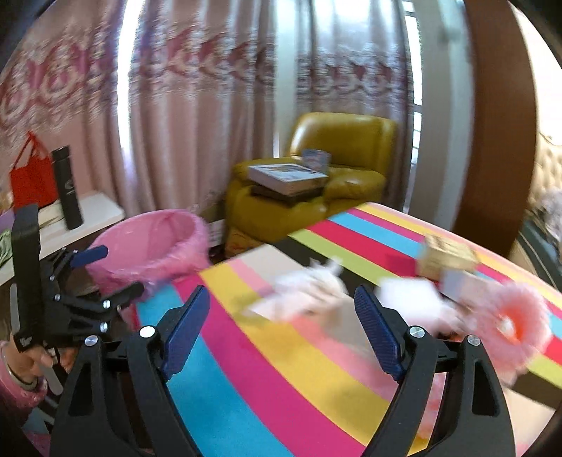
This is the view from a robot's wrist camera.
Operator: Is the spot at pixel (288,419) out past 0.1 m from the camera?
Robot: yes
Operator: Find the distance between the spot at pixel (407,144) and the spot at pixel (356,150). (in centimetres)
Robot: approximately 45.5 cm
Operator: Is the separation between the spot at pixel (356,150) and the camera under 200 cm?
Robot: yes
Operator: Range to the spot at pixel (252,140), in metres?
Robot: approximately 1.545 m
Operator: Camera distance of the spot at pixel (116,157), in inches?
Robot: approximately 29.2 in
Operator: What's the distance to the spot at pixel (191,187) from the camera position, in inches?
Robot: approximately 47.7 in
